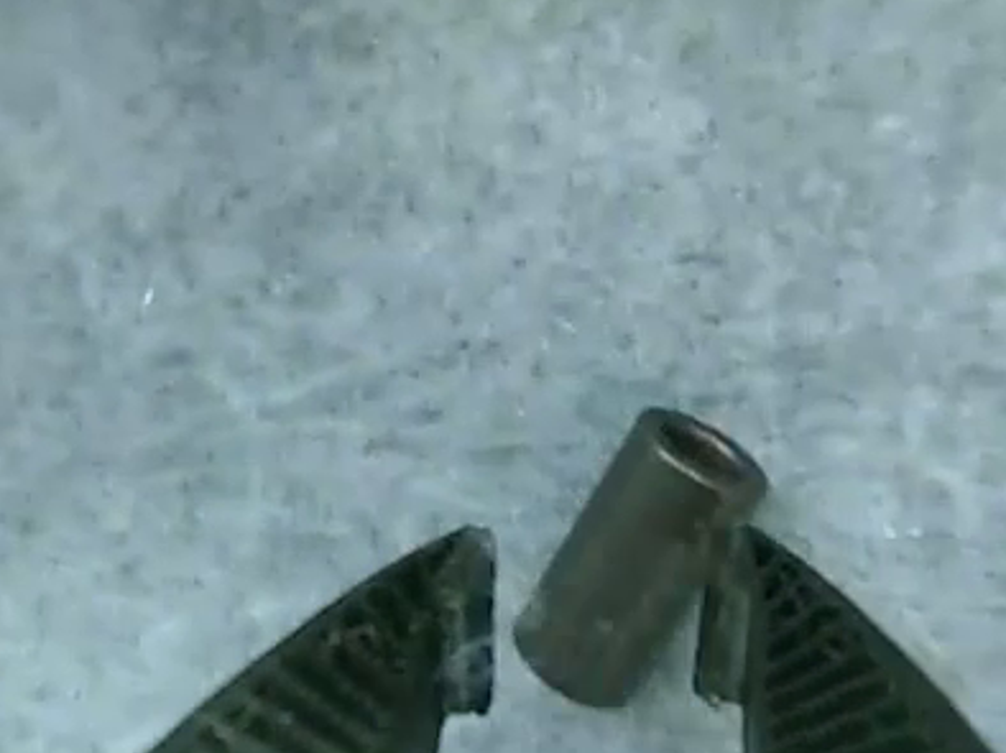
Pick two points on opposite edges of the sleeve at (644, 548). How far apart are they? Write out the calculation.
Physical size ~ 3.7 cm
Edges: (559, 689), (716, 432)
Apparent size = sqrt((716 - 559)**2 + (689 - 432)**2) = 301 px
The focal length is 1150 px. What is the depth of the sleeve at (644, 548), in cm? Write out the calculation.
Depth = focal length * physical size / apparent size = 1150 * 3.7 / 301 = 14.1 cm
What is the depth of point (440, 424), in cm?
15.9
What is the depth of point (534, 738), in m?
0.161
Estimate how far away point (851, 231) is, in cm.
13.5
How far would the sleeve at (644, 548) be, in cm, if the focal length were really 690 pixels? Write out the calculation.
Depth = focal length * physical size / apparent size = 690 * 3.7 / 301 = 8.5 cm
